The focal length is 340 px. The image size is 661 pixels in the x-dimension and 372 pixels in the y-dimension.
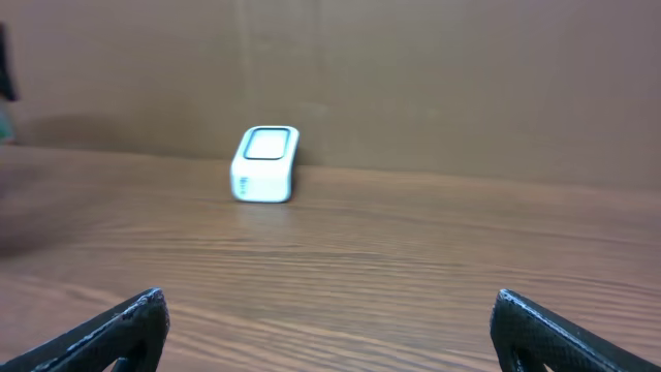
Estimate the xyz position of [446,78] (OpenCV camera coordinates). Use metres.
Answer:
(0.193, -0.172, 0.539)

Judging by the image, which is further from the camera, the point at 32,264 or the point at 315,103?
the point at 315,103

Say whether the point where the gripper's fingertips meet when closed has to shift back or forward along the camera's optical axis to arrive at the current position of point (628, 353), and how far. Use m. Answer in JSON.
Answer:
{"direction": "back", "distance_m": 0.035}

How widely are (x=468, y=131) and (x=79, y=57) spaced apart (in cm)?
78.5

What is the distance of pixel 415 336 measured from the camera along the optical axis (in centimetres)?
29.6

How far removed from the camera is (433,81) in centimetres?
54.6

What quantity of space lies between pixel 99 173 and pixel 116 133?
13.4cm

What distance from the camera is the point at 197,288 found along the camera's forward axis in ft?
1.175

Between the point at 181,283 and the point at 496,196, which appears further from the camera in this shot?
the point at 496,196

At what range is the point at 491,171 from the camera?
1.916 feet

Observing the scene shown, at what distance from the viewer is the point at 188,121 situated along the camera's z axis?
69.0 centimetres

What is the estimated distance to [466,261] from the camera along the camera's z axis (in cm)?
38.7

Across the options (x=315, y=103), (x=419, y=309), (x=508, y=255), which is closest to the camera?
(x=419, y=309)

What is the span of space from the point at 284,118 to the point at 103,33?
1.305ft

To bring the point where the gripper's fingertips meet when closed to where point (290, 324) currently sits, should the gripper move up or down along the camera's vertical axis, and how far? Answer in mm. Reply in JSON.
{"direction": "down", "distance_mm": 96}

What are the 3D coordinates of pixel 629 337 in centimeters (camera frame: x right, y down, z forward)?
(26.3, 13.3, 28.9)

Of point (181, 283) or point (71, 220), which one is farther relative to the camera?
point (71, 220)

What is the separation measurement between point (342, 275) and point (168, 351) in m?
0.181

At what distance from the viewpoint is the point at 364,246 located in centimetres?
41.9

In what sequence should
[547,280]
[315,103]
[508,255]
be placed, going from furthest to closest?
1. [315,103]
2. [508,255]
3. [547,280]

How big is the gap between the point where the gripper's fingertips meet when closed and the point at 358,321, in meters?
0.240

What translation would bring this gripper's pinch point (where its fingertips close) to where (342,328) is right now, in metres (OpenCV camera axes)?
(0.014, 0.097, 0.212)

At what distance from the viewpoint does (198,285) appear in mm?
363

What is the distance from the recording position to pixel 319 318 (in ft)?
1.041

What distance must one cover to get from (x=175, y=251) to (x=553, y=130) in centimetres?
59.0

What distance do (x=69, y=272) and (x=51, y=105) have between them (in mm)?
578

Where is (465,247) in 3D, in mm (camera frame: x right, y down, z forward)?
(170, 77, 411)
